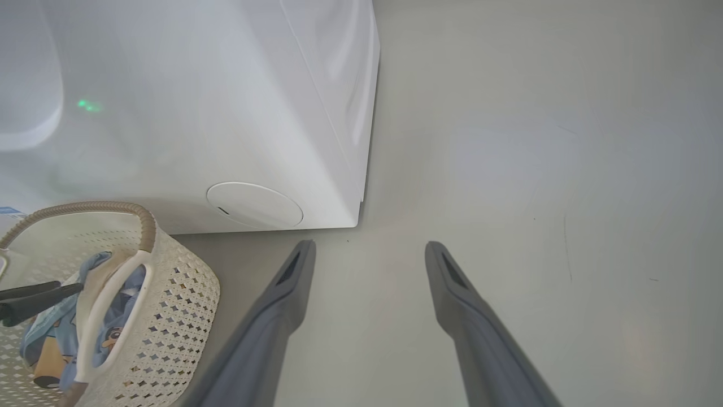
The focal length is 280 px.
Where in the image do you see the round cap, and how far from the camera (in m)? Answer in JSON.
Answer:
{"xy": [253, 204], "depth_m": 0.309}

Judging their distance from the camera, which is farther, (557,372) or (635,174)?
(635,174)

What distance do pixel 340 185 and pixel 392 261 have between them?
0.115 meters

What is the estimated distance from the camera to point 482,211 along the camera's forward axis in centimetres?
33.0

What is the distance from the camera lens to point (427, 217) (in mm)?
346

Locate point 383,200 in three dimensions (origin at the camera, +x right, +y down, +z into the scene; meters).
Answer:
(0.033, -0.002, 0.375)

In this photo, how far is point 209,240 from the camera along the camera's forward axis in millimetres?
411

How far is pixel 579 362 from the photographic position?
0.234 meters

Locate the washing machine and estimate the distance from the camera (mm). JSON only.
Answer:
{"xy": [198, 113], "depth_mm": 198}

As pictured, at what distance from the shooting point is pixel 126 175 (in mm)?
281

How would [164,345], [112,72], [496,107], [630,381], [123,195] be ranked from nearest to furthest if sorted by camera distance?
[112,72] → [630,381] → [164,345] → [123,195] → [496,107]

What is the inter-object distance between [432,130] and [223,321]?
38.3 cm

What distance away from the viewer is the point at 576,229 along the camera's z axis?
0.292 metres

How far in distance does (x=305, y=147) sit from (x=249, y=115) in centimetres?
4.6

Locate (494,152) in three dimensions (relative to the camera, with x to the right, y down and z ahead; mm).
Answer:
(180, -66, 370)

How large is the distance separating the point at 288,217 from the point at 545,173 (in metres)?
0.313

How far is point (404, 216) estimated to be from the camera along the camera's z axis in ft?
1.165

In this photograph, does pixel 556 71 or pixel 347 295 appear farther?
pixel 556 71

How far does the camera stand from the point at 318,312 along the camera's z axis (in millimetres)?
319
